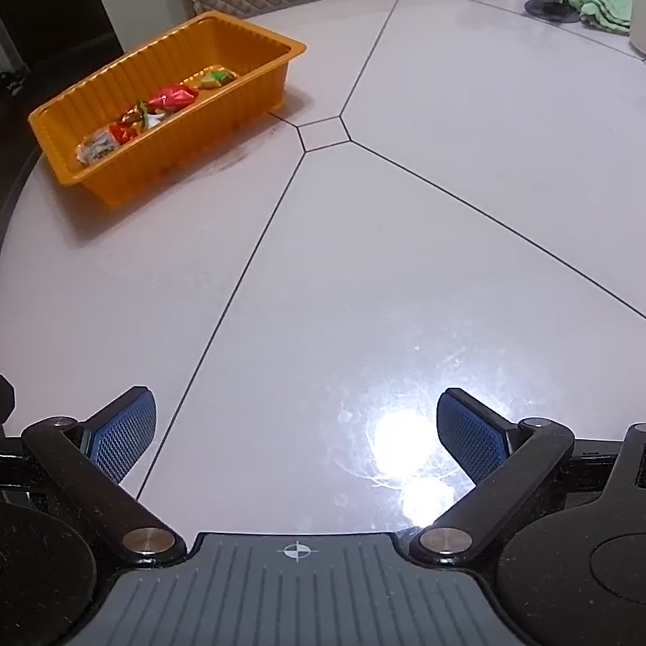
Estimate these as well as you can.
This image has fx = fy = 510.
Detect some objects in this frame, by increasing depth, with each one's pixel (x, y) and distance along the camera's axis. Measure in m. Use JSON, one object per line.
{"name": "wrapped candy", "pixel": [174, 98], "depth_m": 0.530}
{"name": "orange plastic basket", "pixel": [260, 57], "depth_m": 0.540}
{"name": "wrapped candy", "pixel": [214, 76], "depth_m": 0.581}

